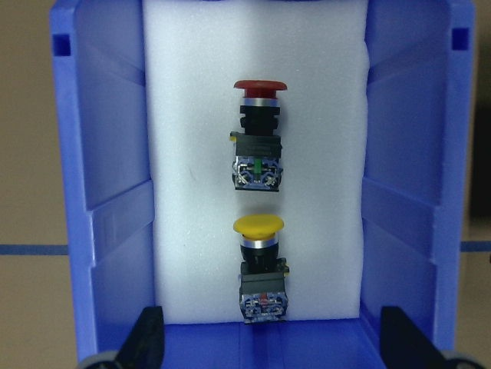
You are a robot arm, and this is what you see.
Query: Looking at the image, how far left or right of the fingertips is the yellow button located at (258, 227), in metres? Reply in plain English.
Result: Approximately 0.005 m left.
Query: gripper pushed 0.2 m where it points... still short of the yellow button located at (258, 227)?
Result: Nope
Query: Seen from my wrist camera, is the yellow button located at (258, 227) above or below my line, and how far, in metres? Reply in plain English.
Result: Go 0.016 m up.
